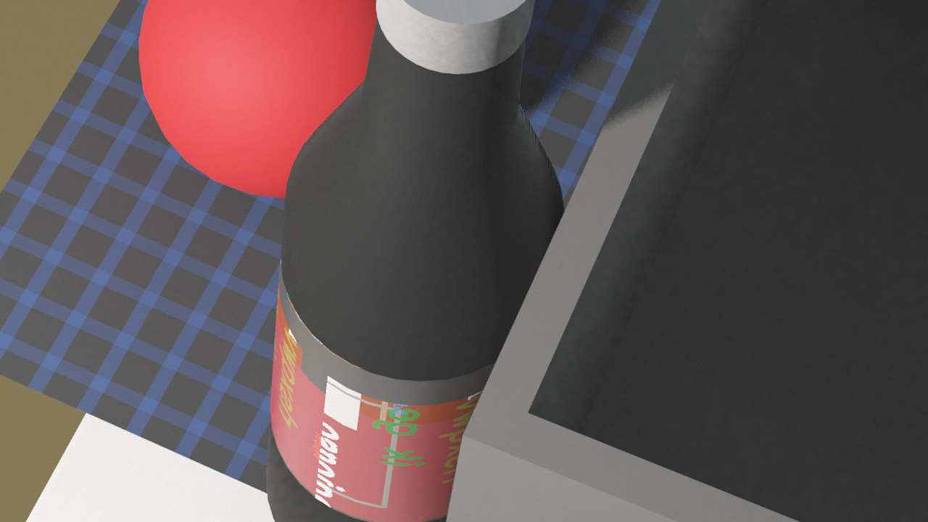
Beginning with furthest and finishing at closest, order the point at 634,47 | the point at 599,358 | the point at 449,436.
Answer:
1. the point at 634,47
2. the point at 599,358
3. the point at 449,436

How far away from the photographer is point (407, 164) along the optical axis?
24.10 inches

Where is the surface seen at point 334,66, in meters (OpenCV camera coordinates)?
(-0.032, -0.048, 0.761)

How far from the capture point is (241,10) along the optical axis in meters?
0.761

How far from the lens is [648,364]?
2.610 feet

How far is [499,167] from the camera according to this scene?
619 mm

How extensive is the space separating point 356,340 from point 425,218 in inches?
1.68

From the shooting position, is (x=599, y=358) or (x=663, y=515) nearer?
(x=663, y=515)

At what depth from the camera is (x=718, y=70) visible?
761 mm

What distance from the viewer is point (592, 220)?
0.621m

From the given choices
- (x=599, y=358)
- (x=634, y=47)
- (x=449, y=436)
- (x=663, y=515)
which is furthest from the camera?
(x=634, y=47)

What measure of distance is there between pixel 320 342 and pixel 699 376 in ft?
0.529

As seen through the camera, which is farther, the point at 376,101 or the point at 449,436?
the point at 449,436

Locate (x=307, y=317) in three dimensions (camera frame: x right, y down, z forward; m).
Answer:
(-0.034, 0.012, 0.661)

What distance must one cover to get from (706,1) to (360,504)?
0.498 ft

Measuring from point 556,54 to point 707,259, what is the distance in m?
0.075

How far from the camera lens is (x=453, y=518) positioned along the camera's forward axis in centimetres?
62.7

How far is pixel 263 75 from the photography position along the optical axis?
75.8 cm

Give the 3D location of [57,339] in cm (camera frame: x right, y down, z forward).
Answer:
(-10.4, 2.0, 78.7)

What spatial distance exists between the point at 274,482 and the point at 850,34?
0.713 ft

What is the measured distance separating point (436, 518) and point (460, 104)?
163 millimetres

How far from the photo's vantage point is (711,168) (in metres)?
0.826
